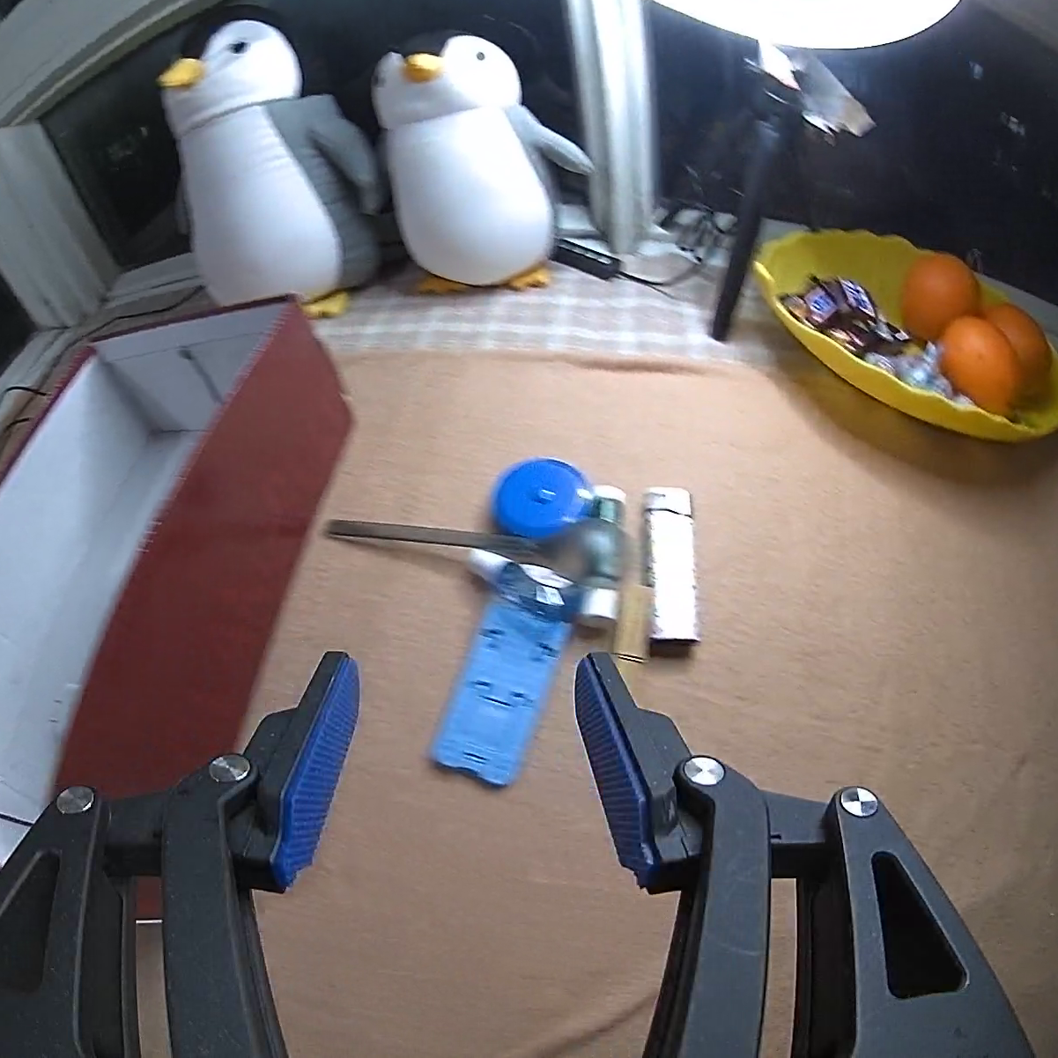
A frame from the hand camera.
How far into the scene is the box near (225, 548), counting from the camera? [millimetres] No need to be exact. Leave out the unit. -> 225
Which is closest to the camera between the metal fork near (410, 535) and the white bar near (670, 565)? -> white bar
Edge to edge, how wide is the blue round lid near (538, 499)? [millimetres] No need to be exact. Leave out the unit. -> 51
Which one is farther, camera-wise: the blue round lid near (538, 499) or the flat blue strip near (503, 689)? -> blue round lid
